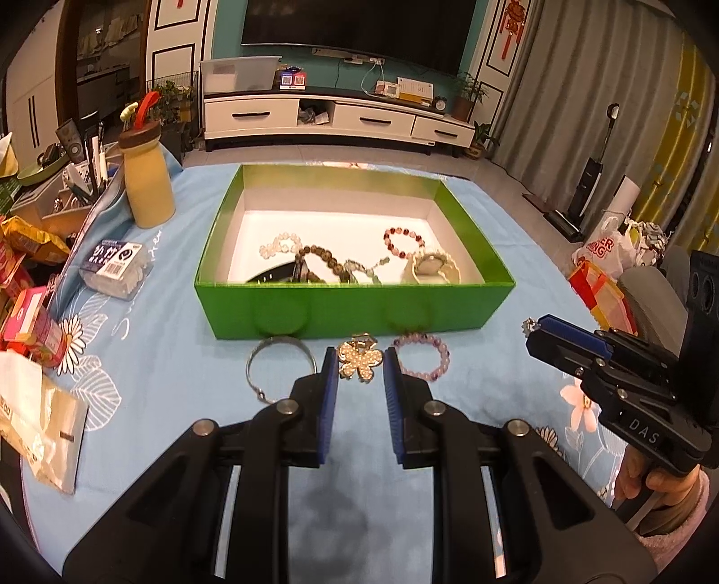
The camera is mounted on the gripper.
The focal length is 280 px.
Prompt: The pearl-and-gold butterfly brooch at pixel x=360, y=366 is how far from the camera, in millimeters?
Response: 119 mm

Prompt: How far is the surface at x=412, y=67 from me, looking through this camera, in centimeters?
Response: 164.2 cm

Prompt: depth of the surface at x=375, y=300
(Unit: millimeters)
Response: 209 mm

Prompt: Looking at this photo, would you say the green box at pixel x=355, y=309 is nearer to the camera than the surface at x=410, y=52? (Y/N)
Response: Y

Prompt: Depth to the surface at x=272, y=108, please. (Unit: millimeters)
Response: 1385 mm

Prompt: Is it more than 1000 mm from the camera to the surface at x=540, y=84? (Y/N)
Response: Y

